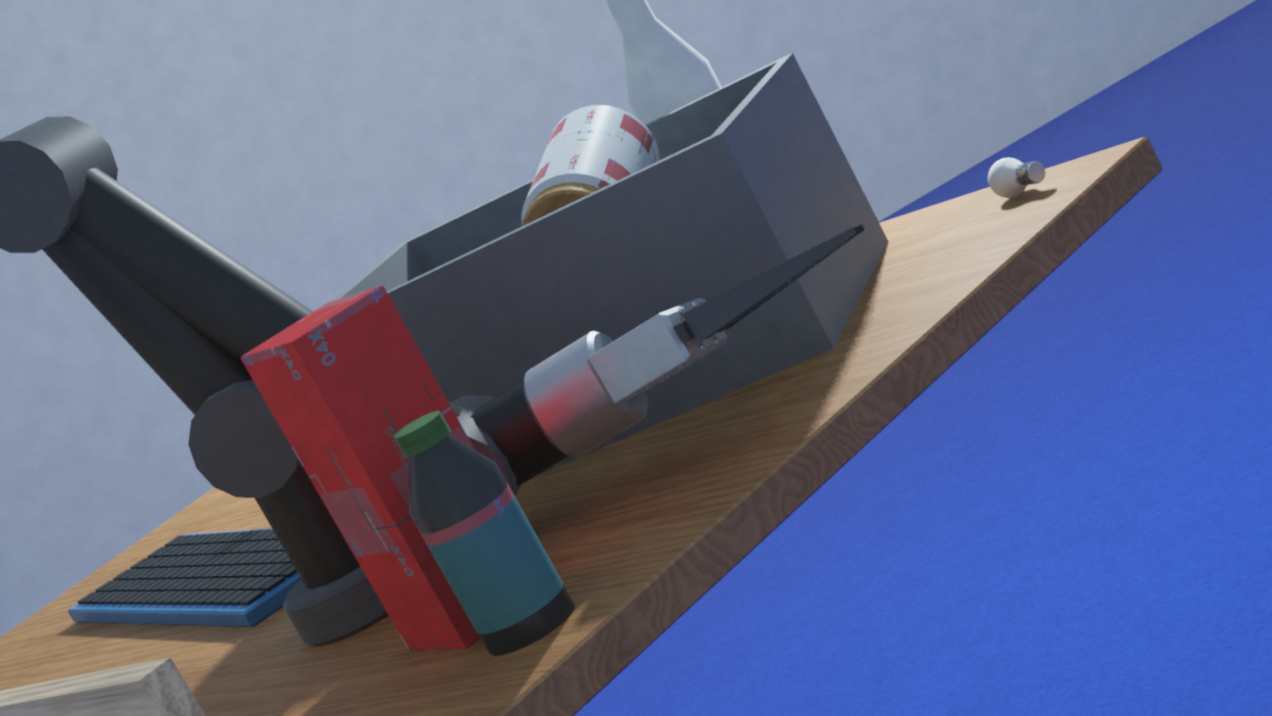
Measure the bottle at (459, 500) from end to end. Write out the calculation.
Actual size ≈ 14.3 cm
Endpoints: (415, 421), (537, 640)
Apparent size = sqrt((537 - 415)^2 + (640 - 421)^2) = 251 px
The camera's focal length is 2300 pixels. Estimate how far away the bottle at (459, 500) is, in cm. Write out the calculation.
Distance = focal length * actual size / apparent size = 2300 * 14.3 / 251 = 131.0 cm
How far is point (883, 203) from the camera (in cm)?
546.8
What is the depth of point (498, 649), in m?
1.32
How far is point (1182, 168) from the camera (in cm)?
447.0
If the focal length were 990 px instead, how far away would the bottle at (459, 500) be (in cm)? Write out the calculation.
Distance = focal length * actual size / apparent size = 990 * 14.3 / 251 = 56.4 cm
